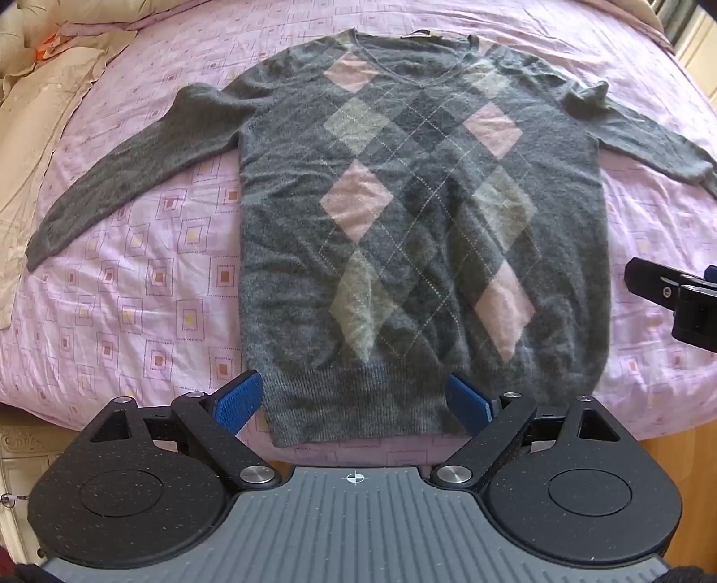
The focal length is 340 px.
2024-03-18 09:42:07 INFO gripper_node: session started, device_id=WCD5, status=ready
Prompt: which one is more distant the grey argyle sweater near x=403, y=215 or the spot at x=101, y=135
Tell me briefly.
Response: My answer is the spot at x=101, y=135.

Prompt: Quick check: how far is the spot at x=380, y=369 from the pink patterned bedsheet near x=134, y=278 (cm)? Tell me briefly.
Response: Just about 26.1 cm.

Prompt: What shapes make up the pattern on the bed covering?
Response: The bed covering has a pattern of small nested squares.

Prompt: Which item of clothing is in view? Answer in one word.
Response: Sweater

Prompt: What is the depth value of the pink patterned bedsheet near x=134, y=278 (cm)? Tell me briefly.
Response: Roughly 29.1 cm.

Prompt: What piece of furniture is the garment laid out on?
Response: The garment is laid out on a bed.

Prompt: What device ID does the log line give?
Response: The log line gives the device ID as WCD5.

